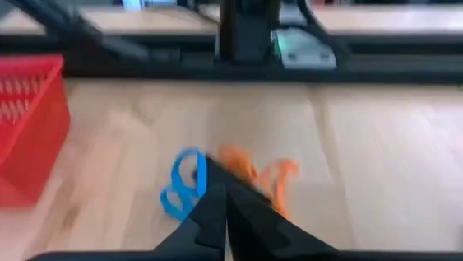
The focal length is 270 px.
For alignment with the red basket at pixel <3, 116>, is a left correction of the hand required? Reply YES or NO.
YES
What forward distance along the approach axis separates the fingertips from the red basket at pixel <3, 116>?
Roughly 0.136 meters.
